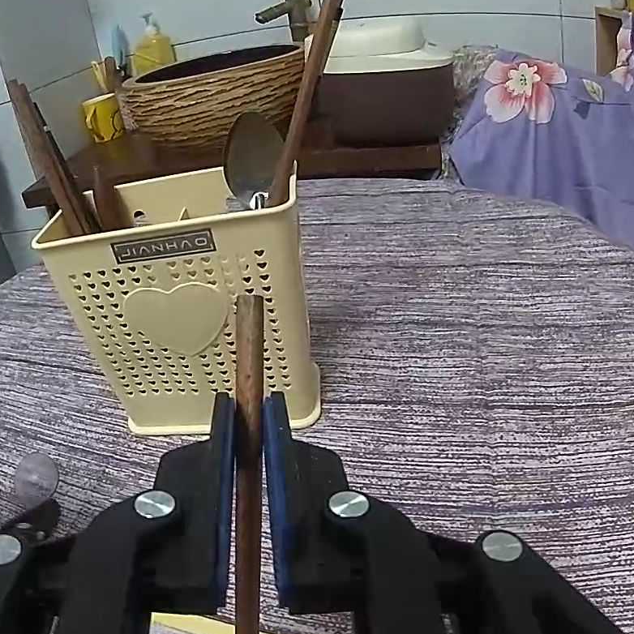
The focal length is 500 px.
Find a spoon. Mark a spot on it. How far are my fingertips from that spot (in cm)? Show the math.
Where the fingertips would meet: at (251, 418), depth ≈ 12.9 cm
Spoon: at (250, 167), depth ≈ 28.2 cm
Forward = object depth - fingertip depth = 28.2 - 12.9 = 15.3 cm
Right of the fingertips ≈ 0.1 cm
Down from the fingertips ≈ -10.2 cm
Total distance = sqrt(forward^2 + right^2 + down^2) = sqrt(15.3^2 + 0.1^2 + (-10.2)^2) = 18.4 cm
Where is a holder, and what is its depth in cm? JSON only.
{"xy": [182, 316], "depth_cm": 26.9}
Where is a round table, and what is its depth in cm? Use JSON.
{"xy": [529, 366], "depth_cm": 30.7}
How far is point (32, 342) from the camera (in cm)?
45.8
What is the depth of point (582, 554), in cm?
18.5
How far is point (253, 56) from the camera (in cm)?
104.9
